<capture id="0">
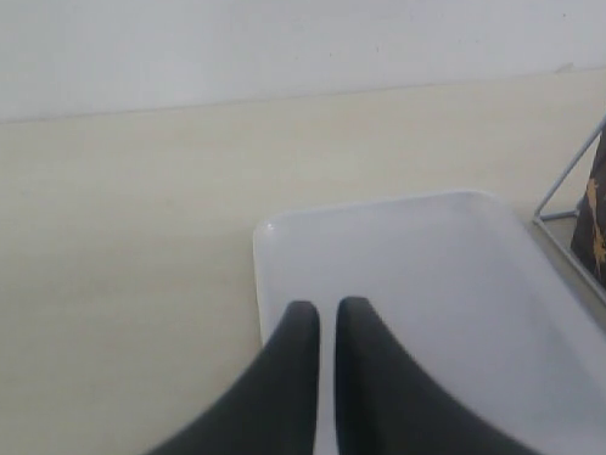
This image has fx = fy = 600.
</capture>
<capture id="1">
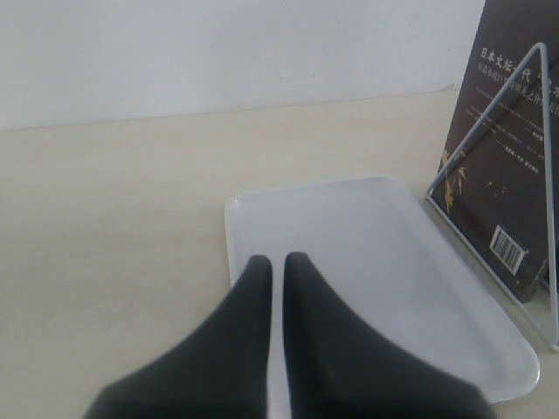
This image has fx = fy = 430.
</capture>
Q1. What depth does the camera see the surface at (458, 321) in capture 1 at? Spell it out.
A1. thirty-three centimetres

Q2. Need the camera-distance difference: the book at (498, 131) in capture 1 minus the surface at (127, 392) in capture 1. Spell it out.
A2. thirty centimetres

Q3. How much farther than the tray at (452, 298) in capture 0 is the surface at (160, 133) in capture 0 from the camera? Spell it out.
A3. twenty-three centimetres

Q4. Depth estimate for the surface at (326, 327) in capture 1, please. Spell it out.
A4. eight centimetres

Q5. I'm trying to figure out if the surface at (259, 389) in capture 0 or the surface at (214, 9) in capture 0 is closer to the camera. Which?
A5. the surface at (259, 389) in capture 0

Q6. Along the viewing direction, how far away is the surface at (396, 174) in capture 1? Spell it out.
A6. fifty-one centimetres

